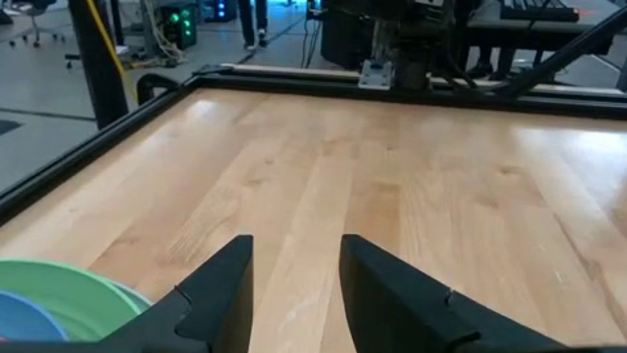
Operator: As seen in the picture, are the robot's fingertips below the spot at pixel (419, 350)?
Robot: no
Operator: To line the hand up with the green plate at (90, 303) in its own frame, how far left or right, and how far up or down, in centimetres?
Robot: left by 11.0 centimetres and down by 9.6 centimetres
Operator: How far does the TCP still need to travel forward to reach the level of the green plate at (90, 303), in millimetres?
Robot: 117 millimetres
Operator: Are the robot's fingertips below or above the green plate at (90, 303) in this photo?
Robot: above
